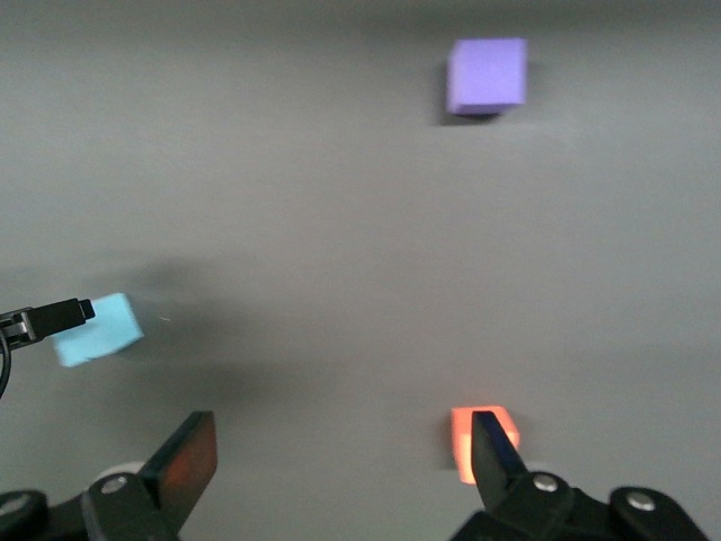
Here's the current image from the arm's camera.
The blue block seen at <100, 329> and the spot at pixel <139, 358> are 6.8 cm apart.
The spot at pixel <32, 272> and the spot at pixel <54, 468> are 27.2 cm apart.
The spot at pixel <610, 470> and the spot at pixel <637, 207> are 33.7 cm apart.
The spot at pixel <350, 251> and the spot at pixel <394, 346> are 12.9 cm apart.
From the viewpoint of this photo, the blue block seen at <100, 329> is 50.7 cm away.
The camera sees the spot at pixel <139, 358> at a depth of 55.5 cm.
